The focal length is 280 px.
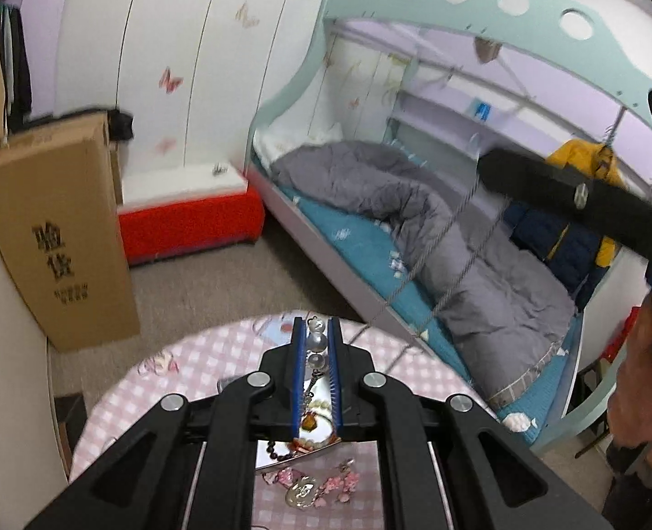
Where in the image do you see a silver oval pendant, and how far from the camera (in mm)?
(301, 492), 217 mm

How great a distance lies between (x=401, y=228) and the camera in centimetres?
116.8

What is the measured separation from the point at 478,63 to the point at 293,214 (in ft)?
5.363

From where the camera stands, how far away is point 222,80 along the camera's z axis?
1138mm

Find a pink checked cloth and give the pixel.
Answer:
(127, 399)

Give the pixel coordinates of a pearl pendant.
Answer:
(317, 341)

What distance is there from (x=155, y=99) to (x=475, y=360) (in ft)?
5.511

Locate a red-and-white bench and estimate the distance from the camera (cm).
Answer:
(188, 216), 118.3 cm

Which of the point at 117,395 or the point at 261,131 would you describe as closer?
the point at 117,395

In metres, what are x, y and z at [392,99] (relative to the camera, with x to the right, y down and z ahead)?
(0.521, -1.260, 1.842)

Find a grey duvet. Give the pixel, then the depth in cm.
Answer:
[406,221], 116.0 cm

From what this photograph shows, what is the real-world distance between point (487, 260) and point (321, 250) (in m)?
0.729

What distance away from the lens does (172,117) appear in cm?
111.8

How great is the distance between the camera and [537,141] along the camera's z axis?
3.976 ft

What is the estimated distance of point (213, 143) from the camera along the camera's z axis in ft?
4.466

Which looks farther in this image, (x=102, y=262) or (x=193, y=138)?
(x=193, y=138)

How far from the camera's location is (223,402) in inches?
2.65

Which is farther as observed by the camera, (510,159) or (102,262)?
(102,262)

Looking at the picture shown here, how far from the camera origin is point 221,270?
1380 mm

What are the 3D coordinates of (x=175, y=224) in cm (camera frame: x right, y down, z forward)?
(-69.9, -18.5, 116.3)

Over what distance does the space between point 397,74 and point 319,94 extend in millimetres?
702

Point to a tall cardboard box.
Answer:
(60, 230)

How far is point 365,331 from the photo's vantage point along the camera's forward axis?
40.6cm
